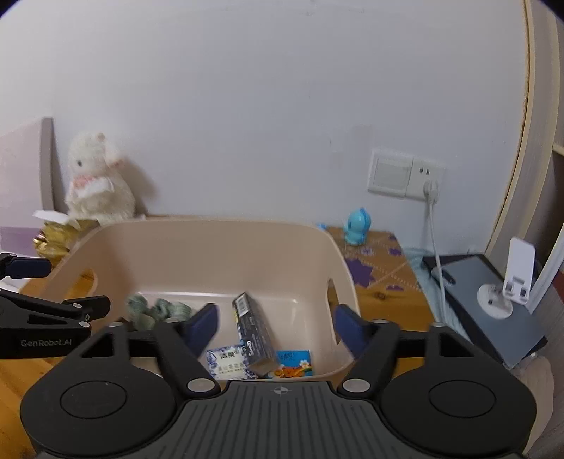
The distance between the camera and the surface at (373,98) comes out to 0.423 meters.
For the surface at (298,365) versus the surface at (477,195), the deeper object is the surface at (477,195).
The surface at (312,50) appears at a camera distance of 0.380 meters.
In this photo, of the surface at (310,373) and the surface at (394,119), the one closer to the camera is the surface at (310,373).
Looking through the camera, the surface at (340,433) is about 0.042 meters away.
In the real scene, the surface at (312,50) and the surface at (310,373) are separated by 0.506 meters, point to point.
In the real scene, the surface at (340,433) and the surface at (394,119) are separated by 0.534 meters, point to point.
